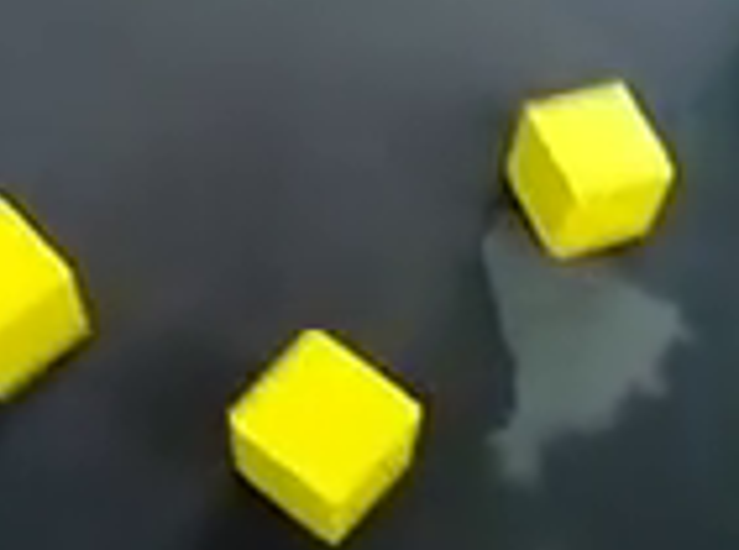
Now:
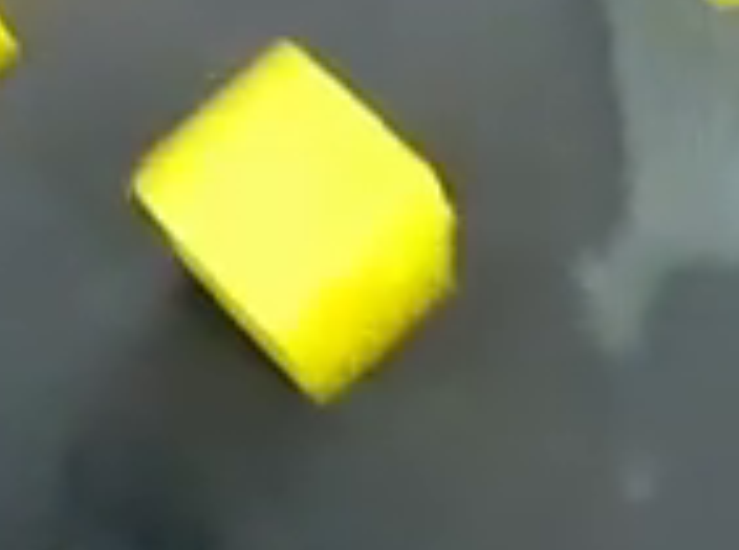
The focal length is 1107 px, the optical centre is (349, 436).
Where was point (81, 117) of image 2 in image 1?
[139, 375]
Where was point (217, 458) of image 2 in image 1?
out of view
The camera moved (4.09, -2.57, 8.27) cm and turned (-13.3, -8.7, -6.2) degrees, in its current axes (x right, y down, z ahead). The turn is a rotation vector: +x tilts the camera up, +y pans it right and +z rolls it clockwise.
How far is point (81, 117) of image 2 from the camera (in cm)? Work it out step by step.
Same point in image 1: (139, 375)
Lens distortion: too large to triangulate
Estimated depth: about 18.0 cm
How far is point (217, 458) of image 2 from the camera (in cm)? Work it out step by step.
Same point in image 1: out of view, so can't triangulate
Estimated depth: about 16.9 cm
